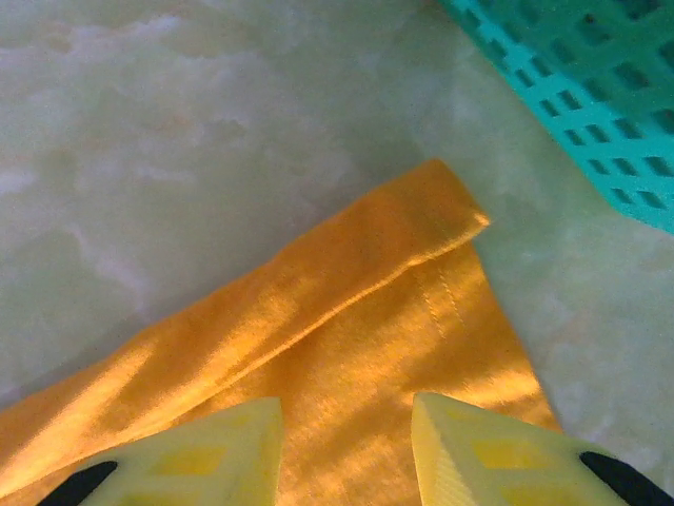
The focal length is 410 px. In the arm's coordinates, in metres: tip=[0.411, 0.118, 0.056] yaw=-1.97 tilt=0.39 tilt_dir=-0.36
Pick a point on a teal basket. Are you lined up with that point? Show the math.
Teal basket: at (588, 63)
Spot straight below the gripper: (348, 363)
Gap right in the image ≈ 0.050 m
Gap up in the image ≈ 0.073 m
Image right, in the arm's axes = (cos(yaw), sin(yaw)) = (cos(-1.97), sin(-1.97)) = (-0.389, -0.921)
Image up, in the arm's axes = (-sin(yaw), cos(yaw)) = (0.921, -0.389)
Move = gap right × image right + gap up × image up = 0.050 × (-0.389, -0.921) + 0.073 × (0.921, -0.389) = (0.048, -0.074) m
Goal = tip + move = (0.411, 0.118) + (0.048, -0.074) = (0.459, 0.044) m
Length of the move = √(0.048² + (-0.074)²) = 0.088 m
Lined up (within 0.02 m)? 0.088 ≥ 0.02, so no
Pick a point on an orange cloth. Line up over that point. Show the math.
Orange cloth: at (375, 311)
Spot straight below the gripper: (348, 363)
Gap right in the image ≈ 0.009 m
Gap up in the image ≈ 0.017 m
Image right, in the arm's axes = (cos(yaw), sin(yaw)) = (cos(-1.97), sin(-1.97)) = (-0.389, -0.921)
Image up, in the arm's axes = (-sin(yaw), cos(yaw)) = (0.921, -0.389)
Move = gap right × image right + gap up × image up = 0.009 × (-0.389, -0.921) + 0.017 × (0.921, -0.389) = (0.012, -0.015) m
Goal = tip + move = (0.411, 0.118) + (0.012, -0.015) = (0.423, 0.103) m
Length of the move = √(0.012² + (-0.015)²) = 0.019 m
Lined up to begin with (within 0.02 m)? 0.019 < 0.02, so yes
